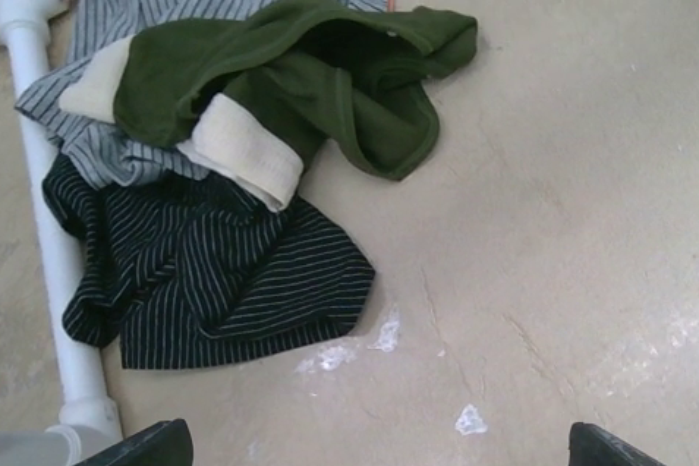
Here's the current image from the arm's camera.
Relative to my fingertips, how far to the side is the olive-green garment located at 324,65?
A: 4.0cm right B: 4.0cm left
B: 4.0cm left

Work out how far left or right the black striped garment located at 224,282 is from the claw.
A: 10.4cm left B: 10.4cm right
A: 10.4cm left

How far ahead of the fingertips, in the direction they point, is the olive-green garment located at 324,65?
A: 26.4cm B: 48.7cm C: 89.7cm D: 14.3cm
A: 26.4cm

